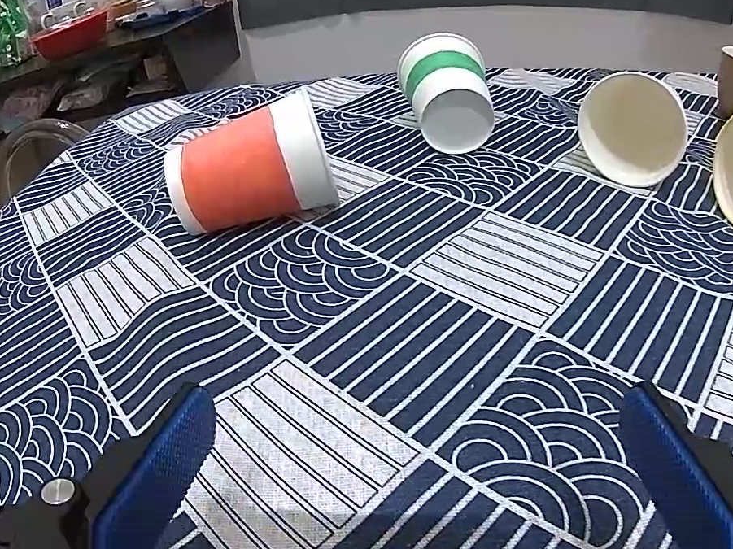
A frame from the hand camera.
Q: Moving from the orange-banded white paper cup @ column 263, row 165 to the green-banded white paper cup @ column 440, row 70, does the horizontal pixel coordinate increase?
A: yes
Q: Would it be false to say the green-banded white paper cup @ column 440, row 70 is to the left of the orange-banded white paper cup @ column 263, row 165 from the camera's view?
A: yes
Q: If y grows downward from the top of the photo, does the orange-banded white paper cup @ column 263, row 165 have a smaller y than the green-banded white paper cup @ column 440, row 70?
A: no
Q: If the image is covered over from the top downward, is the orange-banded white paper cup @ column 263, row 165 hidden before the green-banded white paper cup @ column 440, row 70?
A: no
